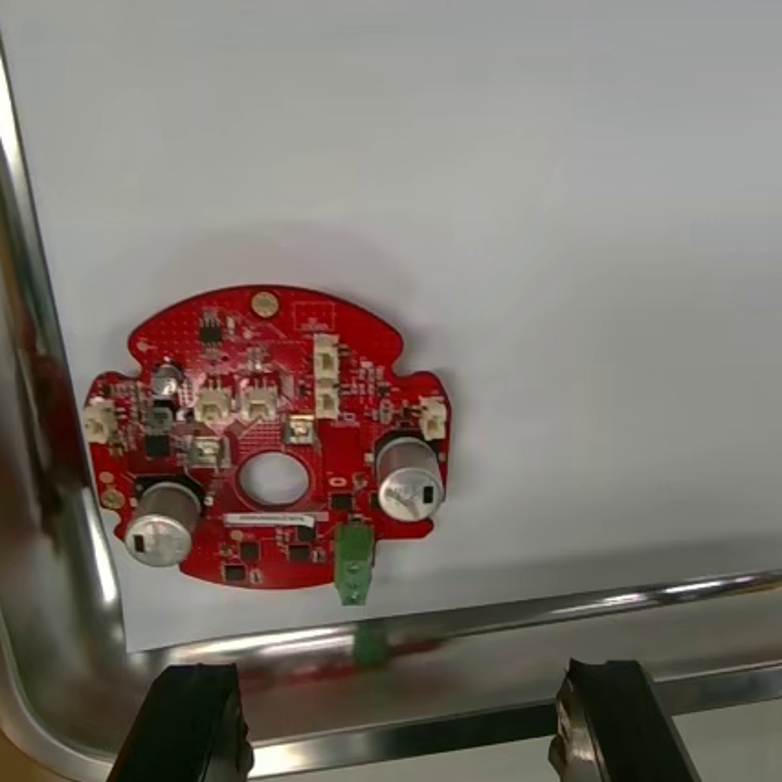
### To back away from the round red circuit board @ (263, 437), should the gripper move toward the right or left side of the image?
right

### Suppose another picture is butted against this photo's left edge. Is the round red circuit board @ (263, 437) nearer that shared border than the opposite edge?
yes

### Would the metal tray @ (536, 716) sit on the left once the photo is rotated through 180 degrees?
yes

### Which side of centre, right or left, is the only one the part of the metal tray @ (536, 716) is present in?
right

